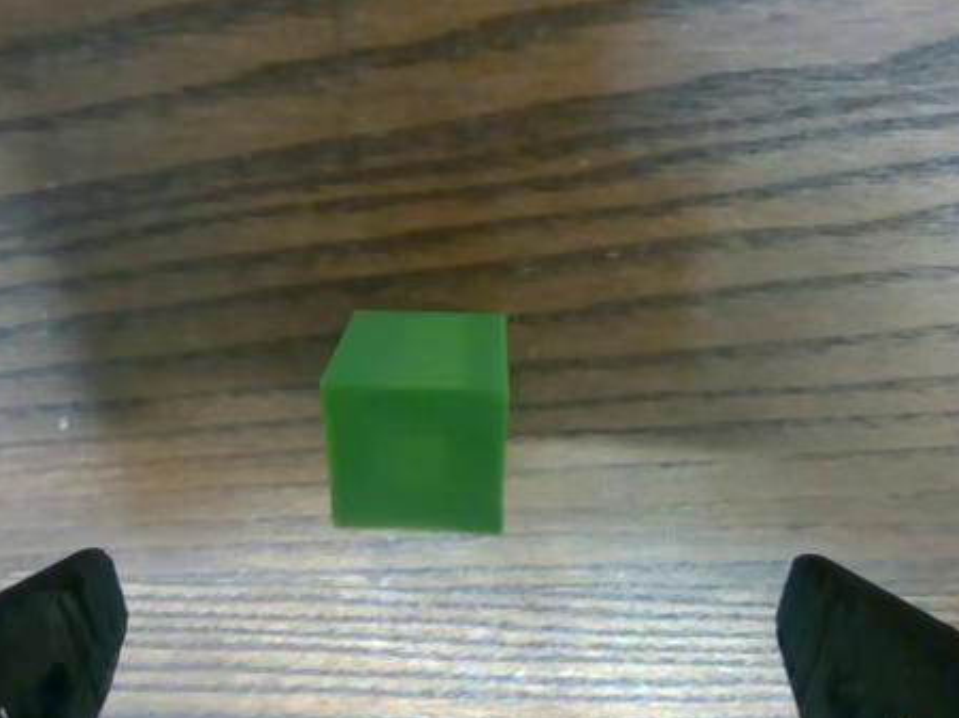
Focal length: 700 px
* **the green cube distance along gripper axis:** 0.9 centimeters
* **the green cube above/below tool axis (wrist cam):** up by 2.2 centimeters
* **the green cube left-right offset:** left by 0.6 centimeters
